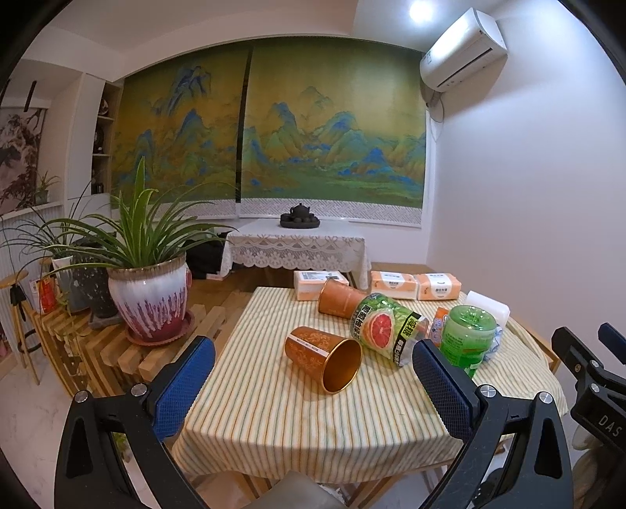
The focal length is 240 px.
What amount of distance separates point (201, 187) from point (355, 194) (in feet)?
4.060

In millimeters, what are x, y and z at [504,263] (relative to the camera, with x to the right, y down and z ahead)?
(967, -15, 949)

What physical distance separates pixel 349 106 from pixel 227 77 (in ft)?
3.472

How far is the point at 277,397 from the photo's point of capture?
260 millimetres

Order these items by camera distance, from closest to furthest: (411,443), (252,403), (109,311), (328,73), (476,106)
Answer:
1. (411,443)
2. (252,403)
3. (109,311)
4. (476,106)
5. (328,73)

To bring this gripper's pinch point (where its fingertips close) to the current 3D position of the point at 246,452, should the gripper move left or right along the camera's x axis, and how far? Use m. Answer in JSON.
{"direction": "left", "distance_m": 0.073}

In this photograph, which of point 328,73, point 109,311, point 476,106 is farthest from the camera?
point 328,73

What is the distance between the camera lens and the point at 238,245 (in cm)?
119.5

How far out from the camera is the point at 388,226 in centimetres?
184.7

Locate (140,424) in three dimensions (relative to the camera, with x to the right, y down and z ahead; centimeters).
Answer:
(-5.2, 4.7, 4.6)

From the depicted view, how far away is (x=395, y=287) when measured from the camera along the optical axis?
0.532 metres

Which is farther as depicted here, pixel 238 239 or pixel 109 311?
pixel 238 239

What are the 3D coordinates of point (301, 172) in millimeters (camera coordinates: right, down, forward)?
(-99, -711, 1729)

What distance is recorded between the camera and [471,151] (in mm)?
1156

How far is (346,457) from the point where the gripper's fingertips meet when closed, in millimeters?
182

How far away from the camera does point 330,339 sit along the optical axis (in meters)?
0.276

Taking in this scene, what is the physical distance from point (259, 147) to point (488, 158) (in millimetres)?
1588

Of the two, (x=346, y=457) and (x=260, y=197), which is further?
(x=260, y=197)

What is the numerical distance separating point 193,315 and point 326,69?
198.7 cm

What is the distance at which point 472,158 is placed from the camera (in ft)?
3.804

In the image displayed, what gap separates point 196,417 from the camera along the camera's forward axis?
21.0 centimetres

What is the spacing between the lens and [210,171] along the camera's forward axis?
1.699 m

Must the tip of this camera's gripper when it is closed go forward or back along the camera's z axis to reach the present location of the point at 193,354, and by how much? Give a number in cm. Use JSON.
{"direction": "back", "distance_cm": 4.2}

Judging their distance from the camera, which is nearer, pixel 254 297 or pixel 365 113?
pixel 254 297

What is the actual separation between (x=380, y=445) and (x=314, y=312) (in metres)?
0.305

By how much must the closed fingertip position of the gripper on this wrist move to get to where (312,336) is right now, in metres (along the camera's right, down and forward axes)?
(-0.002, 0.053, 0.164)

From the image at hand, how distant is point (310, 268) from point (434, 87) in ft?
5.491
